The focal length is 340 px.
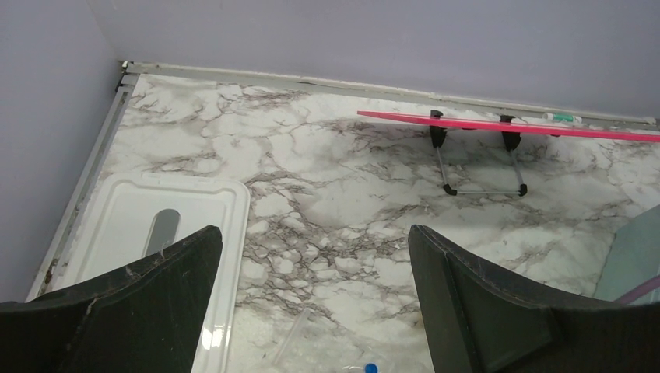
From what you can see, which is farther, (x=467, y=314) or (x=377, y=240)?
(x=377, y=240)

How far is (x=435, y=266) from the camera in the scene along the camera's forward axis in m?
0.115

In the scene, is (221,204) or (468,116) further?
(468,116)

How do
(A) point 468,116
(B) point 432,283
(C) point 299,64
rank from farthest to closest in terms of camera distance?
1. (A) point 468,116
2. (C) point 299,64
3. (B) point 432,283

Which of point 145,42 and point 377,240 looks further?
point 145,42

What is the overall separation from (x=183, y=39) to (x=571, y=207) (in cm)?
75.7

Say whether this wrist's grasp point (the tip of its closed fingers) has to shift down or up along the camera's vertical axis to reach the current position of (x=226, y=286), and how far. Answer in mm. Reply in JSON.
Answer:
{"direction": "down", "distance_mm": 107}

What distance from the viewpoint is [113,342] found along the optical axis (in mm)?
74

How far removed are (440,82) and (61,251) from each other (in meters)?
0.698

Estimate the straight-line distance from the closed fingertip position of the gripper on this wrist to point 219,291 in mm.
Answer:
340

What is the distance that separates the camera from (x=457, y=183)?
59.0cm

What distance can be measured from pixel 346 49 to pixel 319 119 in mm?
135

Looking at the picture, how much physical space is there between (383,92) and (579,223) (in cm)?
42.8

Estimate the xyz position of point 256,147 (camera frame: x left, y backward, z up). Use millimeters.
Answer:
(129, -568, 73)

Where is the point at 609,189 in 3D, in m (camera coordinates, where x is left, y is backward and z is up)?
(-0.524, -0.633, 0.001)

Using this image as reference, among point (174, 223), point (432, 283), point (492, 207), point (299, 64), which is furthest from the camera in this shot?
point (299, 64)

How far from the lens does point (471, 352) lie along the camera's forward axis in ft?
0.285

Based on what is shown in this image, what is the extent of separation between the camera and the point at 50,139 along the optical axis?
47.8cm

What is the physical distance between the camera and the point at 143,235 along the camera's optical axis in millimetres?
455

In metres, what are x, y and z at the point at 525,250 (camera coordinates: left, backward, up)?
(-0.313, -0.544, -0.098)

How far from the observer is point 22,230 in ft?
1.436

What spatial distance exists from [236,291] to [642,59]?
0.815 m

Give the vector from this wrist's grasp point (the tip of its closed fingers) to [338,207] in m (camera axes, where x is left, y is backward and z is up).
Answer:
(-0.015, -0.385, -0.009)

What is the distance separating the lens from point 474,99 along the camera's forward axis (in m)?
0.701

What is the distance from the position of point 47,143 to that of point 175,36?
0.268 m

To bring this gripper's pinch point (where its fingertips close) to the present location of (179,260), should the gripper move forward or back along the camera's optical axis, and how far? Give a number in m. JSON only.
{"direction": "back", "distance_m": 0.044}

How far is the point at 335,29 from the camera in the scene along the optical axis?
1.888 ft
